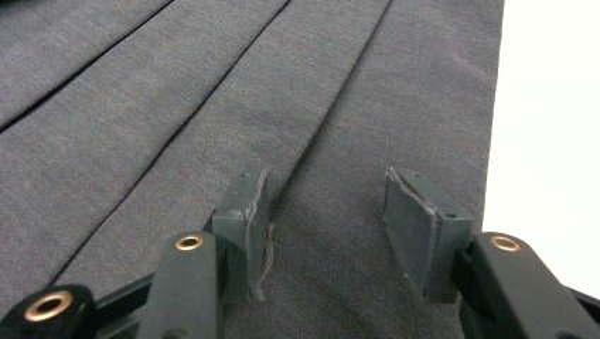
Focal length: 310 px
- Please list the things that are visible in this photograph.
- Gripper jaws, folded fabric, white surface
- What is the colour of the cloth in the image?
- The cloth is dark grey.
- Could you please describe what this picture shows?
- The picture shows the two open jaws of a gripper positioned above a piece of dark cloth with several folds, beside a bright white area.
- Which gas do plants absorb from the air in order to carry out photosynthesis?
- Plants absorb carbon dioxide for photosynthesis.
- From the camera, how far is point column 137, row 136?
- 10.7cm.
